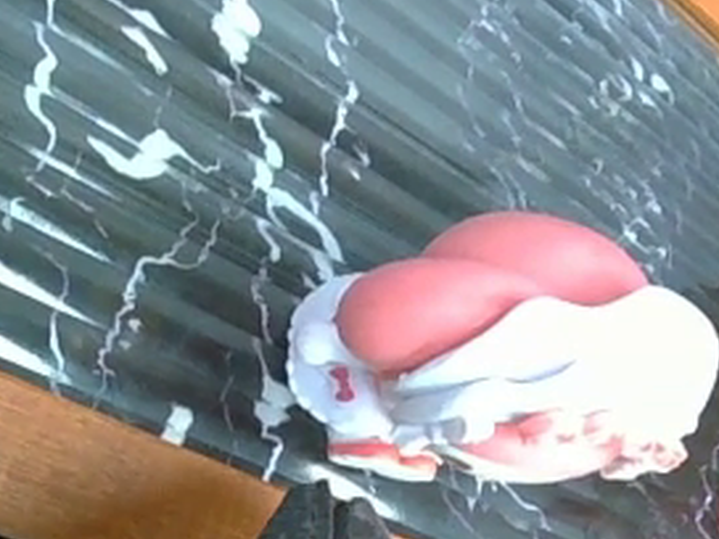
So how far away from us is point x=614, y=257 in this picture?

Roughly 14.2 cm

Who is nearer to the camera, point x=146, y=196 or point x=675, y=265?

Point x=146, y=196

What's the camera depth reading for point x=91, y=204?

Roughly 17.3 cm

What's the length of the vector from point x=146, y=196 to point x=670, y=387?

Roughly 9.3 cm

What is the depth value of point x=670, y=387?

Roughly 13.5 cm

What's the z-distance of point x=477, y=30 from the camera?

Roughly 23.8 cm

